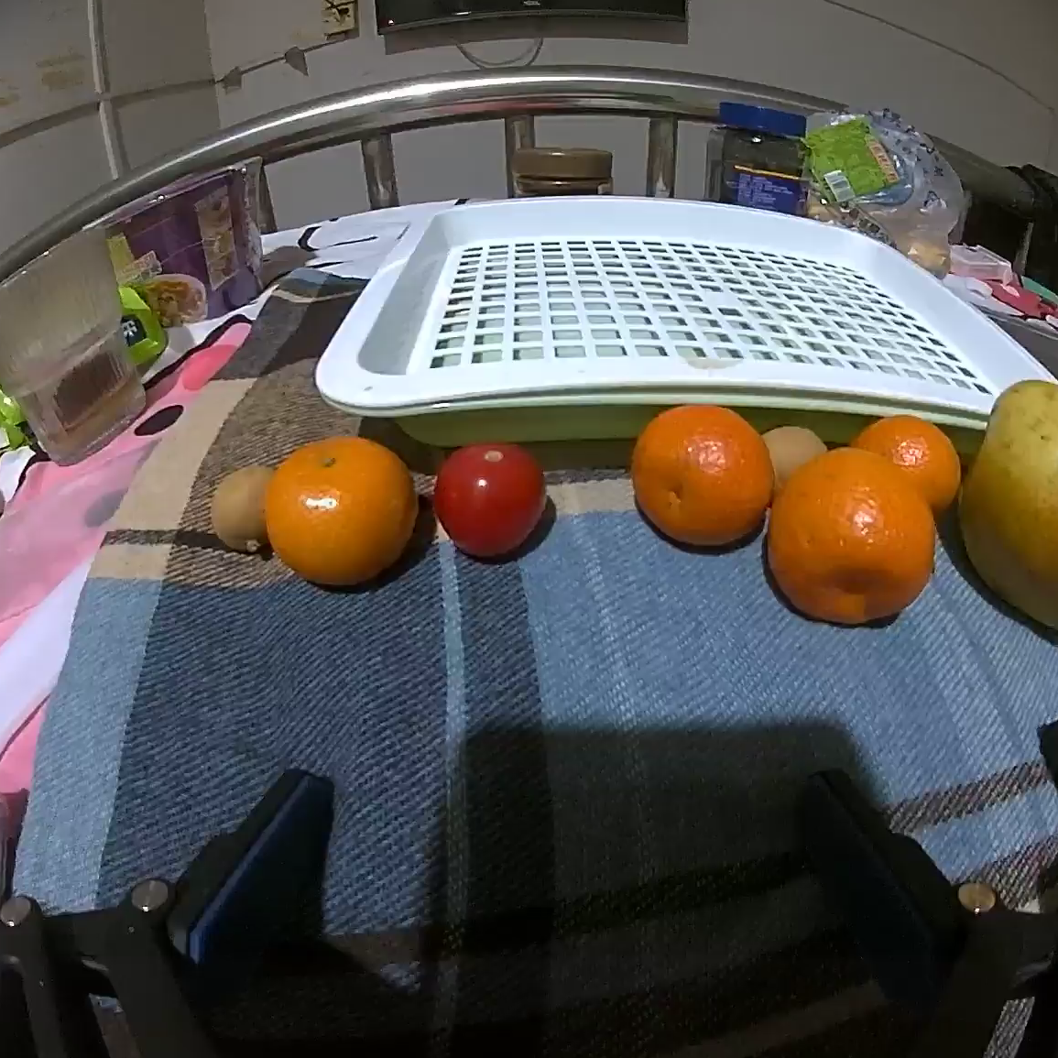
Carrying the large yellow pear at (x=1030, y=487) to the white perforated tray at (x=578, y=298) means a horizontal move to the left in the frame.
Against the red tomato at (x=491, y=487), in depth from the camera, the white perforated tray at (x=578, y=298) is farther.
Relative to the red tomato at (x=491, y=487), the large yellow pear at (x=1030, y=487) is on the right in the image.
If the robot picked up the purple box at (x=186, y=244), it would carry it to the large yellow pear at (x=1030, y=487) by moving it to the right in the frame.
the on-screen vertical direction for getting the purple box at (x=186, y=244) to the red tomato at (x=491, y=487) is down
The vertical direction in the picture that takes the red tomato at (x=491, y=487) to the white perforated tray at (x=578, y=298) is up.
the red tomato at (x=491, y=487) is the destination; in depth from the camera, the purple box at (x=186, y=244) goes closer
